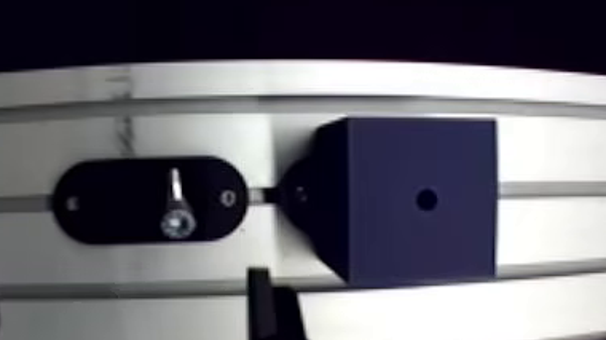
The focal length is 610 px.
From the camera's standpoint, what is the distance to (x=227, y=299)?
329mm

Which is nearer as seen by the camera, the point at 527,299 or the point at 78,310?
the point at 78,310

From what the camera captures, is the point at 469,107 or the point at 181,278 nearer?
the point at 181,278

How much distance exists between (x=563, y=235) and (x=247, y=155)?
0.674 ft

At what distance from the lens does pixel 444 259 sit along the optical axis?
276 millimetres

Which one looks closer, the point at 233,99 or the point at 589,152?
the point at 233,99

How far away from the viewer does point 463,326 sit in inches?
13.89

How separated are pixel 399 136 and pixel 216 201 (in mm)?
104

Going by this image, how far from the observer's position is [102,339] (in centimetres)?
31.7

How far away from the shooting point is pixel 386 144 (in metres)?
0.27

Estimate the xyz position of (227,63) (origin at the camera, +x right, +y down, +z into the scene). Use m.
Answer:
(-0.041, -0.058, 0.329)

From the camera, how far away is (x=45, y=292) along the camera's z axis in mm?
316

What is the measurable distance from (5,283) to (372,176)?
207 millimetres

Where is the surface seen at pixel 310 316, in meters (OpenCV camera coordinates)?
(0.005, 0.082, 0.338)

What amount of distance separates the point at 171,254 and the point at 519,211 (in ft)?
0.68

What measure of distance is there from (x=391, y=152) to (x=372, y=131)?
0.50 inches

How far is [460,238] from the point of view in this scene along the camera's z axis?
27.7 cm

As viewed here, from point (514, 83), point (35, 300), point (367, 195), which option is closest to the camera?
point (367, 195)

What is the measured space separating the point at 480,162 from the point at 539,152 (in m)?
0.10

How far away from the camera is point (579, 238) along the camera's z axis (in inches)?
14.41

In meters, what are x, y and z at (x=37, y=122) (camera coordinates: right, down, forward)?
(-0.144, -0.028, 0.311)

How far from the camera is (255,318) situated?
0.14 metres

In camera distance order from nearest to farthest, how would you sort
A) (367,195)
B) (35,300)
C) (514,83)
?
(367,195) → (35,300) → (514,83)
